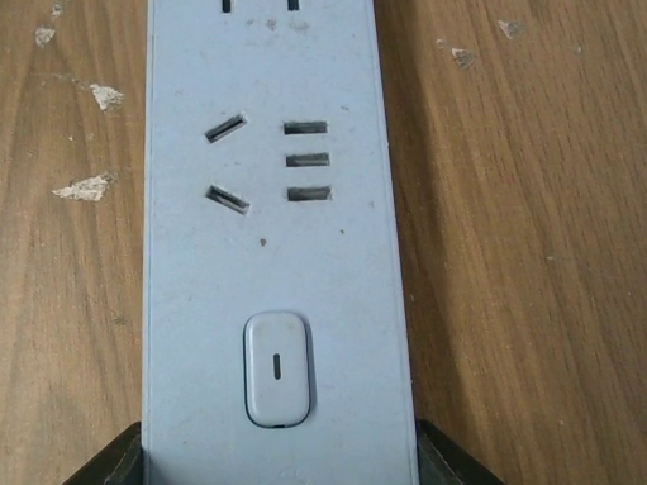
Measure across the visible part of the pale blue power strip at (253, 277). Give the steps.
Actual size ≈ 4.3 cm
Opposite edges: (144, 277), (400, 277)
Size in pixels = 400 − 144 = 256 px
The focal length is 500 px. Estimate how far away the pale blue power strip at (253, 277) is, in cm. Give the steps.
Distance = focal length × actual size ÷ size in pixels = 500 × 4.3 ÷ 256 = 8.4 cm
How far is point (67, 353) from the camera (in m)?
0.108
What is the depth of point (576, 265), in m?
0.111
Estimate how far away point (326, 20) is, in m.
0.095
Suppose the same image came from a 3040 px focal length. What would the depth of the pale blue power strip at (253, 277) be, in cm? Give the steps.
Distance = focal length × actual size ÷ size in pixels = 3040 × 4.3 ÷ 256 = 51.1 cm
